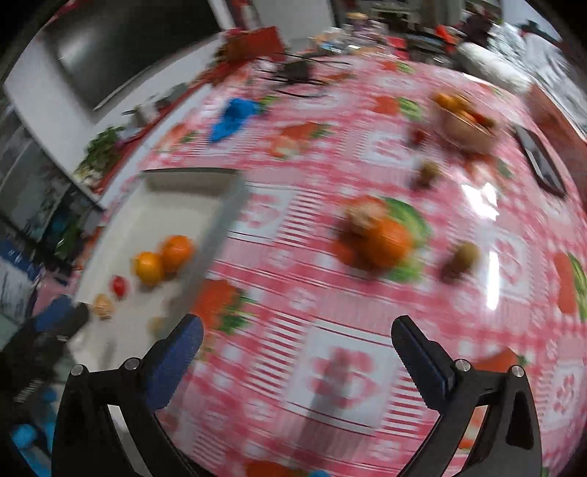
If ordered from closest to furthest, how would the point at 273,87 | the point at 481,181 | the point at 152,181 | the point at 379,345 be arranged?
the point at 379,345
the point at 481,181
the point at 152,181
the point at 273,87

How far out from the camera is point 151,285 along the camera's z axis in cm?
19.2

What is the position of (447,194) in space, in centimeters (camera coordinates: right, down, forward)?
(14.9, -5.5, 18.2)

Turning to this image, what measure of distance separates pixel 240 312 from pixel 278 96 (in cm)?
38.6

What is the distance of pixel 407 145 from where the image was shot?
8.81 inches

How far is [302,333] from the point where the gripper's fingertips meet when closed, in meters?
0.036

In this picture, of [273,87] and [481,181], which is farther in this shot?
[273,87]

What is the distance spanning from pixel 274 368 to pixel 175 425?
0.113 meters

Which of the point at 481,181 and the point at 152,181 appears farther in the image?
the point at 152,181

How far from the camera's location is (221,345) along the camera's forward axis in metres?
0.164

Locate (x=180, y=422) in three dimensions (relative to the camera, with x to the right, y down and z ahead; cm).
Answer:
(-9.9, 14.8, 13.3)

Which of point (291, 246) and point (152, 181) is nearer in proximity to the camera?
point (291, 246)

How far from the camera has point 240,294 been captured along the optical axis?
0.182 metres

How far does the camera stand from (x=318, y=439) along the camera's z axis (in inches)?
4.50

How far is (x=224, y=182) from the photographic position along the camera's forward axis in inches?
9.09

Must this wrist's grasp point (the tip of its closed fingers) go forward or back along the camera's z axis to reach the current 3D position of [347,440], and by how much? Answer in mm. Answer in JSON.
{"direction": "back", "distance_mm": 19}

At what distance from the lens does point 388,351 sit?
0.136m

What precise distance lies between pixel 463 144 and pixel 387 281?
0.204m

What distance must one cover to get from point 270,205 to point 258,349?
5.32 inches

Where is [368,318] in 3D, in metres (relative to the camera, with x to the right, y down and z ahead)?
(0.051, 0.049, 0.151)

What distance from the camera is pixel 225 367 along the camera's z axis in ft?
0.506

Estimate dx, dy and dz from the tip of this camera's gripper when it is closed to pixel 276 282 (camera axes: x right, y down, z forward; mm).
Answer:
(-17, -11, 51)

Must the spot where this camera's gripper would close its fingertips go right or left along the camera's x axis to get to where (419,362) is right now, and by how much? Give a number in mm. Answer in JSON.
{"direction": "right", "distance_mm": 50}

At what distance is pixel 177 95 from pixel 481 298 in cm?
218.1

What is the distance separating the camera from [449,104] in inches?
7.47

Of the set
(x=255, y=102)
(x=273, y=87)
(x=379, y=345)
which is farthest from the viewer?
(x=273, y=87)

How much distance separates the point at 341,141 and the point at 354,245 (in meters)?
0.144
